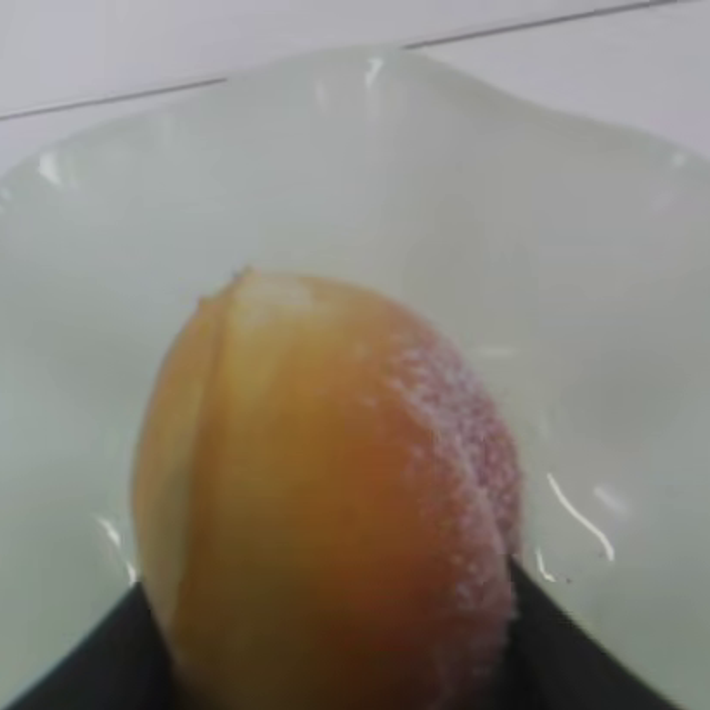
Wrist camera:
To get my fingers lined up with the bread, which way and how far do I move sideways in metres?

right: 0.003 metres

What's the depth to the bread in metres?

0.084 metres

